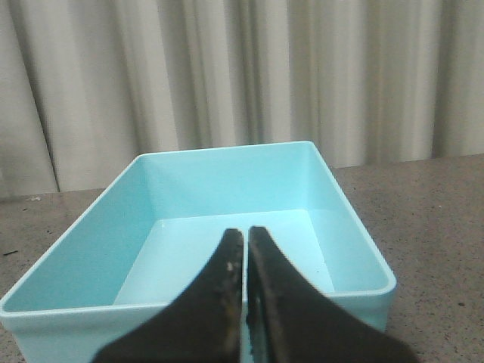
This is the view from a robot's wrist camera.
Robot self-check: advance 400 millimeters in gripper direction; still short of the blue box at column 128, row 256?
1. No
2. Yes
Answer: 1
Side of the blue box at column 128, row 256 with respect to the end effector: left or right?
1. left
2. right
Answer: 1
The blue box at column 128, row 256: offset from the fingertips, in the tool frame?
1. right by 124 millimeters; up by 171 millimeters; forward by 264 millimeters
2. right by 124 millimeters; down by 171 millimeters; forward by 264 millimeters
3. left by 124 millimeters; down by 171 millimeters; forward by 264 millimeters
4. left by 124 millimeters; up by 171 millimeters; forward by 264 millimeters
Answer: 3
